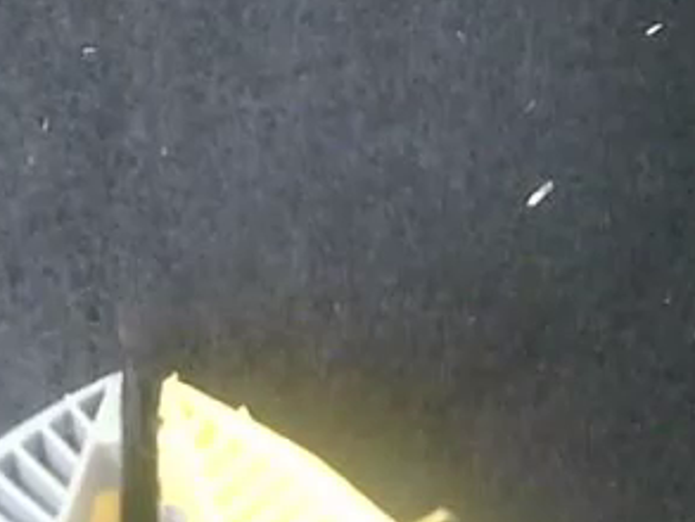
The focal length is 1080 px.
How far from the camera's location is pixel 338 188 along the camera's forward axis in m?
0.135

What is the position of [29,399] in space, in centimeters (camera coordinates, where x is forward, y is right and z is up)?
(13.3, -4.0, -1.7)

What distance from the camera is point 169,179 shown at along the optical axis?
13.4 cm

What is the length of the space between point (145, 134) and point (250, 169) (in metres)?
0.014

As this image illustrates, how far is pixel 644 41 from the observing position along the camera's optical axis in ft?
0.448

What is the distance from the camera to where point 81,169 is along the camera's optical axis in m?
0.134

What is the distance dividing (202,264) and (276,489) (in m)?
0.040

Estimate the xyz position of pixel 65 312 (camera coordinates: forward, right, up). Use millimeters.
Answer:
(133, -35, -6)

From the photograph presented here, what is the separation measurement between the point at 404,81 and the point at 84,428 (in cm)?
5.8

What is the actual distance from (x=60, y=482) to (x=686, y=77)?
89mm

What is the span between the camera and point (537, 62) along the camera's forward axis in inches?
5.36

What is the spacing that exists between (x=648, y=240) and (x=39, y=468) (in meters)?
0.078

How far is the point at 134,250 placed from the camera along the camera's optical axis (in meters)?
0.134

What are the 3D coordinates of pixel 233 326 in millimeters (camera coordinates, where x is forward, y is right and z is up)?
(134, -14, -8)

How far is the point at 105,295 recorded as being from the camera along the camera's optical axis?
0.134 m

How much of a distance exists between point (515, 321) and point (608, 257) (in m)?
0.014

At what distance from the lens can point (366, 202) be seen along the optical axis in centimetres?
13.5

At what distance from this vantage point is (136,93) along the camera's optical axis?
13.4 centimetres
